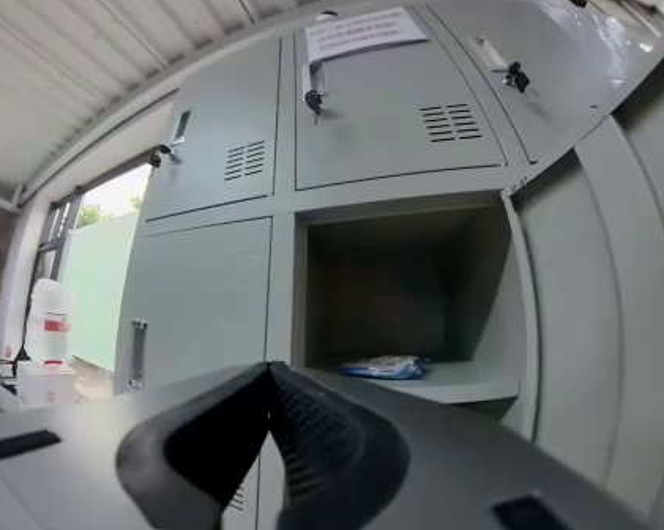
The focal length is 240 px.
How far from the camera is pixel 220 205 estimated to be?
1.023 ft

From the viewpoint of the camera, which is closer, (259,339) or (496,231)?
(259,339)

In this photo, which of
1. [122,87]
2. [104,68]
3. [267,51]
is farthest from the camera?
[122,87]

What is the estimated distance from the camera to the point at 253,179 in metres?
0.31

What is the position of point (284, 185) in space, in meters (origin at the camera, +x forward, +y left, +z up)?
(0.296, 0.059, 0.104)

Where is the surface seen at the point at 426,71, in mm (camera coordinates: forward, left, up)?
(295, -158, 281)

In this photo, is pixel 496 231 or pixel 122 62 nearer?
pixel 496 231

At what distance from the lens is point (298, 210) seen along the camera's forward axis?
0.28 metres

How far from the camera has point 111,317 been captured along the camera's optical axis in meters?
1.28

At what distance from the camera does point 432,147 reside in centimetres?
27.0

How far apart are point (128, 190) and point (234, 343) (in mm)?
2244

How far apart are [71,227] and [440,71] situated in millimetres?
3321

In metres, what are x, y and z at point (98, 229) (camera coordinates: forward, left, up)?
(1.513, 2.112, 0.291)

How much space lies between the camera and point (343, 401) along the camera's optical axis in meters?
0.08

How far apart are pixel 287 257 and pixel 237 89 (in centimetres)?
37.3

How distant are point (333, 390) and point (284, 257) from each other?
203mm

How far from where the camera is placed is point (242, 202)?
30.3 centimetres

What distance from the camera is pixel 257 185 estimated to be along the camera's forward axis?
0.998ft

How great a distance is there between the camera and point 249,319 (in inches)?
10.42

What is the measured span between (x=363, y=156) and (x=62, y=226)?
3.55 m

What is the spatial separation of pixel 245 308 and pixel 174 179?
0.28 meters

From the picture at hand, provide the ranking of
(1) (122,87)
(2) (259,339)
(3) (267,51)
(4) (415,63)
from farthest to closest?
(1) (122,87) > (3) (267,51) > (4) (415,63) > (2) (259,339)

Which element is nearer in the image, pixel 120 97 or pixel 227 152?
pixel 227 152
